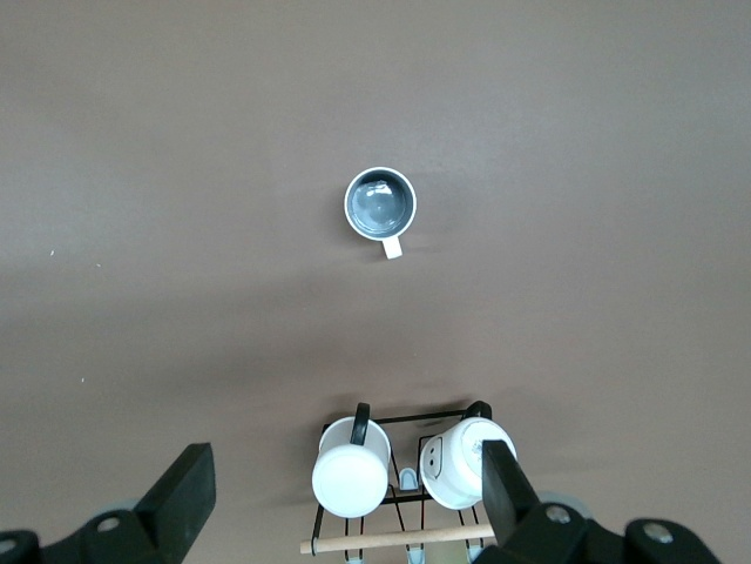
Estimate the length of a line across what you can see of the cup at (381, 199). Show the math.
True size ≈ 9.0 cm
Edges: (369, 237), (391, 169)
Size in pixels = √((391 - 369)² + (237 - 169)²) = 71 px
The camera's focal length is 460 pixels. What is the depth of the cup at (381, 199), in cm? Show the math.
Depth = focal length × true size / size in pixels = 460 × 9.0 / 71 = 58.3 cm
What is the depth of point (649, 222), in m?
0.612
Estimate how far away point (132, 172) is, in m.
0.602
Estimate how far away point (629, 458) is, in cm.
67.3
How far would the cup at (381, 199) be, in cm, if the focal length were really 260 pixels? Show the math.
Depth = focal length × true size / size in pixels = 260 × 9.0 / 71 = 33.0 cm
